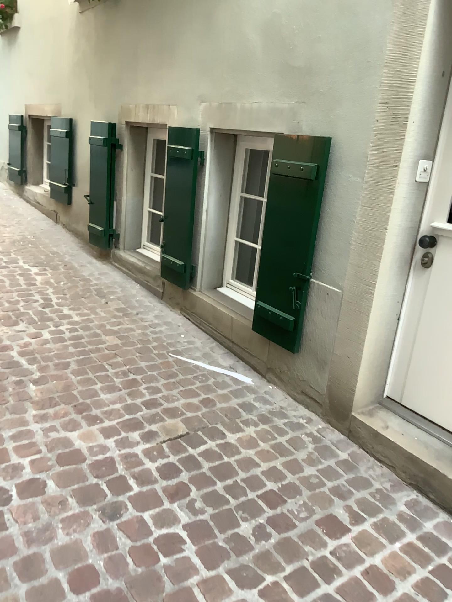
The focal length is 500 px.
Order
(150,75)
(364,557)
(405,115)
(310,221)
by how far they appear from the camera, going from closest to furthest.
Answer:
1. (364,557)
2. (405,115)
3. (310,221)
4. (150,75)

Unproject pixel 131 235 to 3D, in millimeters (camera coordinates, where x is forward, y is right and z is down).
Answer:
(4262, -790, -502)

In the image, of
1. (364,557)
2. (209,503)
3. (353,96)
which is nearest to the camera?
(364,557)

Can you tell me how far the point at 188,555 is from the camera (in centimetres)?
157

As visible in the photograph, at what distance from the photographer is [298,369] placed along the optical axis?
252 centimetres

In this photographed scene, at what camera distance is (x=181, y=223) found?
135 inches

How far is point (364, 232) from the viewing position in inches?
83.2

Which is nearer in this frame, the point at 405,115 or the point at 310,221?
the point at 405,115

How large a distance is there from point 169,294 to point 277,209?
140 cm

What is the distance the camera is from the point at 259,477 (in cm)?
197

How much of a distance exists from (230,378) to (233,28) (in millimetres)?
1928

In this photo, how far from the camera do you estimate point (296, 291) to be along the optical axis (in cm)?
244

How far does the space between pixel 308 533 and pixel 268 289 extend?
1222 mm

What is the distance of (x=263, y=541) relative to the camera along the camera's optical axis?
1.67m

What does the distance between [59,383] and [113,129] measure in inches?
99.1

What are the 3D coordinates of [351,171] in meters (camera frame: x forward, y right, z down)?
(2.15, 0.54, -0.53)

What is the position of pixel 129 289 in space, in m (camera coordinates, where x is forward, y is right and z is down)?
(3.84, -0.73, -0.04)

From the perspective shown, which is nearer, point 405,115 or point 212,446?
point 405,115

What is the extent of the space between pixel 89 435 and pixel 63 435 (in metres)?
0.10

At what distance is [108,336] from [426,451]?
1.84 m

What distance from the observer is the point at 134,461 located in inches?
77.0

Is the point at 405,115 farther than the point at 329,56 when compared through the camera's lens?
No

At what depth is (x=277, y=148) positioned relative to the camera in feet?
7.84
